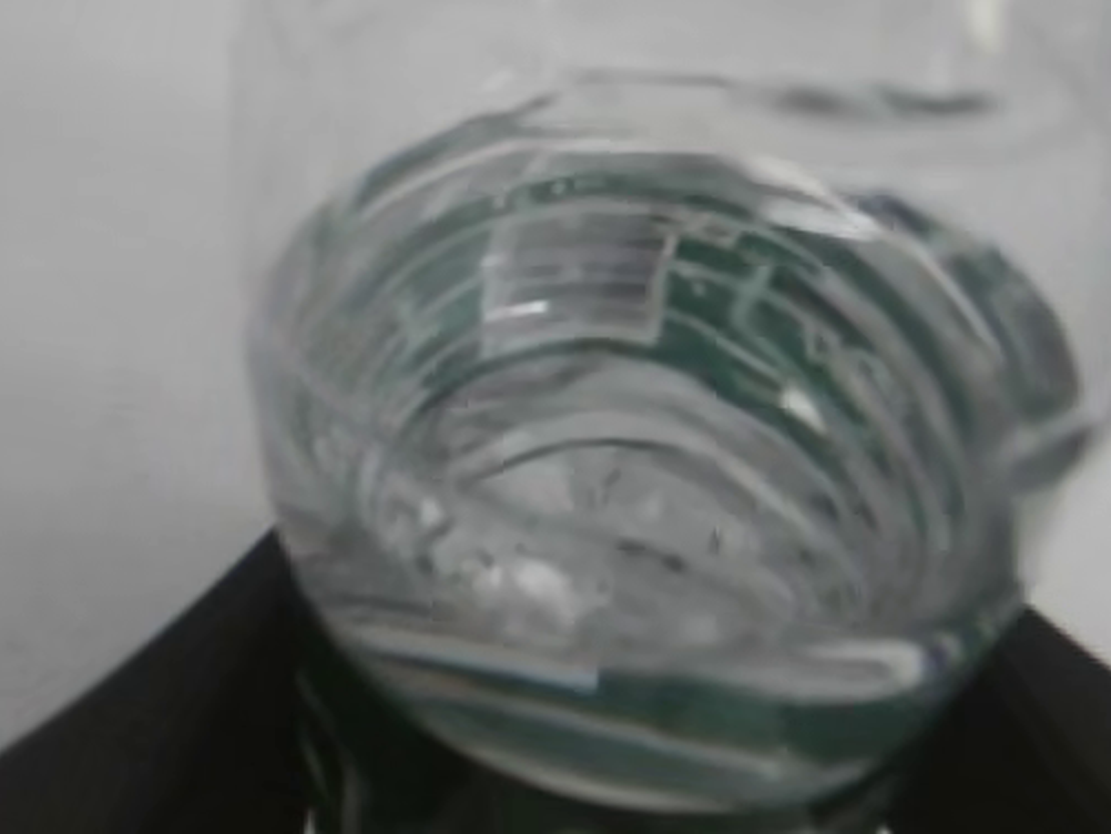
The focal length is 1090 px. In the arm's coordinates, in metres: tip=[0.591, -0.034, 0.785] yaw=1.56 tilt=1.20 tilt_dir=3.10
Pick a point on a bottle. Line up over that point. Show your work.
Bottle: pixel (708, 367)
Going straight down, the gripper lands at: (569, 752)
Gap right in the image ≈ 0.023 m
Gap up in the image ≈ 0.065 m
Image right, in the arm's axes = (cos(yaw), sin(yaw)) = (cos(1.56), sin(1.56)) = (0.011, 1.000)
Image up, in the arm's axes = (-sin(yaw), cos(yaw)) = (-1.000, 0.011)
Move = gap right × image right + gap up × image up = 0.023 × (0.011, 1.000) + 0.065 × (-1.000, 0.011) = (-0.065, 0.024) m
Goal = tip + move = (0.591, -0.034) + (-0.065, 0.024) = (0.526, -0.010) m
Length of the move = √((-0.065)² + 0.024²) = 0.069 m
Lined up already (within 0.02 m)? 0.069 ≥ 0.02, so no
